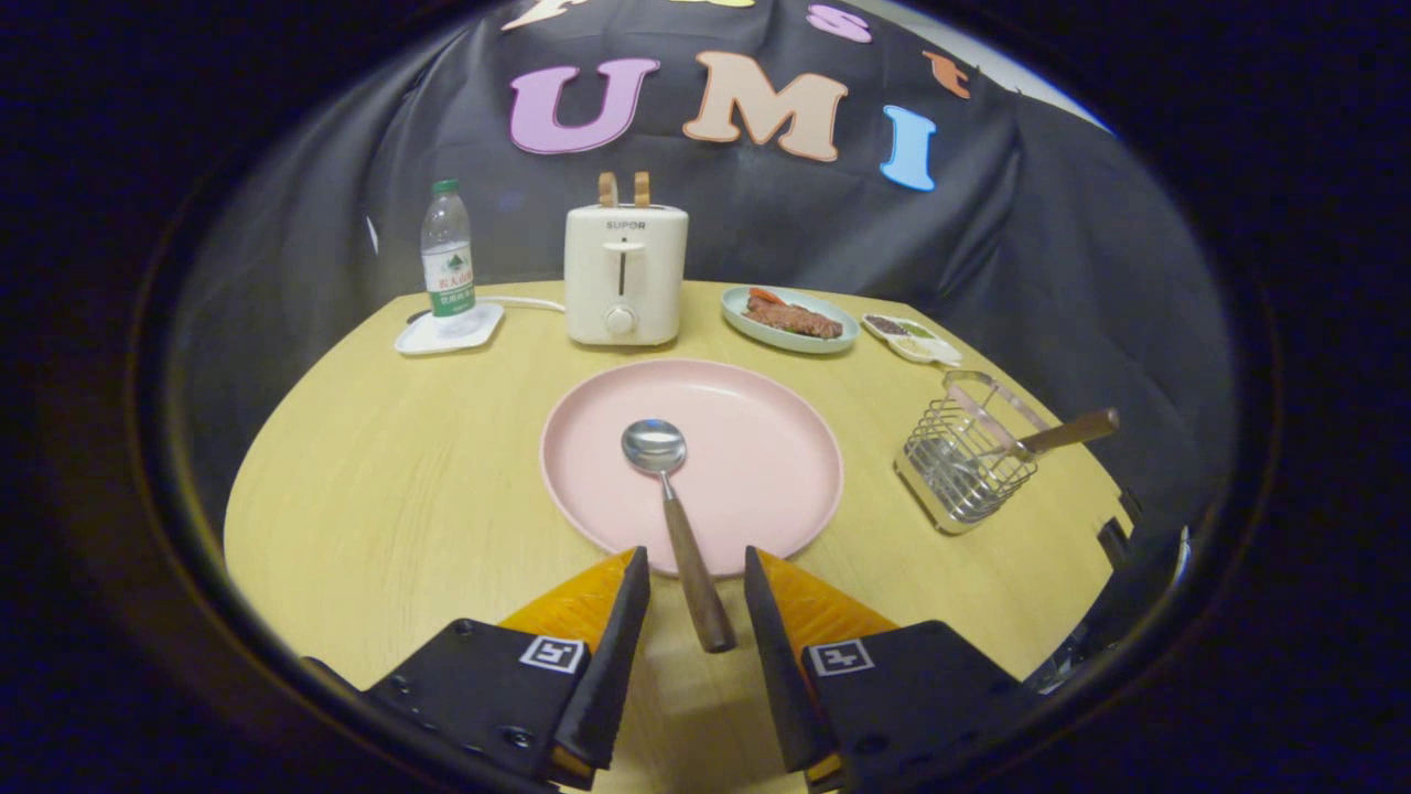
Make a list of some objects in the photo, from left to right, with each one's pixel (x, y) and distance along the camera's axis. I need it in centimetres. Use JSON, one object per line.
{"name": "small white tray", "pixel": [420, 338], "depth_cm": 31.5}
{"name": "clear plastic water bottle", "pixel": [445, 239], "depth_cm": 25.9}
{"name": "white toaster", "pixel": [624, 265], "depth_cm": 29.6}
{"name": "utensil with brown handle", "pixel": [656, 447], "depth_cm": 24.0}
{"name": "light blue plate", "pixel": [734, 300], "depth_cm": 49.9}
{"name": "pink plate", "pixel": [762, 469], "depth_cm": 24.8}
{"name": "steak", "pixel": [796, 319], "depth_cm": 42.1}
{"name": "small white tray", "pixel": [911, 341], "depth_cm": 51.5}

